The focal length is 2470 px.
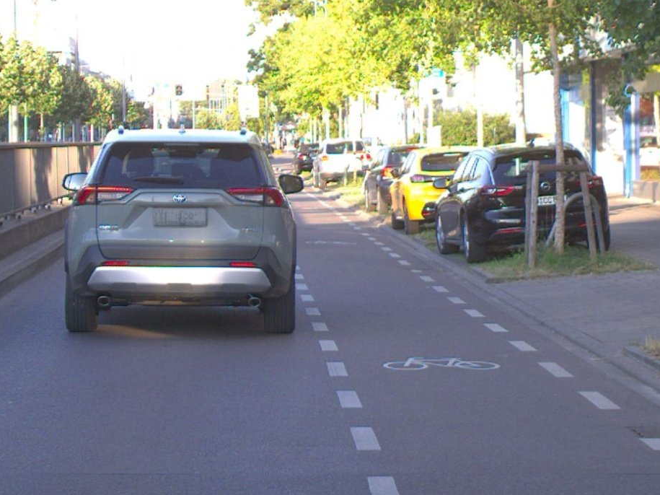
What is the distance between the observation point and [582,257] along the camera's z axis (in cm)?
2874

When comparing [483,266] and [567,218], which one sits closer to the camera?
[567,218]

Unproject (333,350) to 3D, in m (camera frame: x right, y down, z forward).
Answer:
(0.03, 0.79, 19.14)

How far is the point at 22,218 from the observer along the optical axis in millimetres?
29782

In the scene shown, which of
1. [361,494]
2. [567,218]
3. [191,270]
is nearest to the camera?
[361,494]

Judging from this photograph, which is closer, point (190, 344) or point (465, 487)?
point (465, 487)

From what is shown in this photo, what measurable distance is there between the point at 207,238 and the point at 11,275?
726cm

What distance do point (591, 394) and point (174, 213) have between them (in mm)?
4308

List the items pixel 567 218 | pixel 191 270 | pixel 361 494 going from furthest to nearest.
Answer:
pixel 567 218 > pixel 191 270 > pixel 361 494

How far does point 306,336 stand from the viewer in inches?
767

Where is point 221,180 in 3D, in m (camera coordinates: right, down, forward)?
(-0.89, -0.54, 20.30)

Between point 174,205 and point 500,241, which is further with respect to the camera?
point 500,241

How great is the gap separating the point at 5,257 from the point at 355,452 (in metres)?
14.1

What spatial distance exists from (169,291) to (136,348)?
1.91 ft

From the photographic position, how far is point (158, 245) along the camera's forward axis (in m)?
18.7

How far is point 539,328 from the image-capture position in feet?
70.6

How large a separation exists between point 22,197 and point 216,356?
12362 millimetres

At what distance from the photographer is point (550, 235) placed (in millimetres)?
29027

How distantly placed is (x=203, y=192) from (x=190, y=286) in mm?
719

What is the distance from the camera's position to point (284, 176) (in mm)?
18922

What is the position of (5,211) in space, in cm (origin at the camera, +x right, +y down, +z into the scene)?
(-370, -41, 2807)

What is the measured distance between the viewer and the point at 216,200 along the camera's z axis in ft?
61.6

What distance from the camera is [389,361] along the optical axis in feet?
59.2
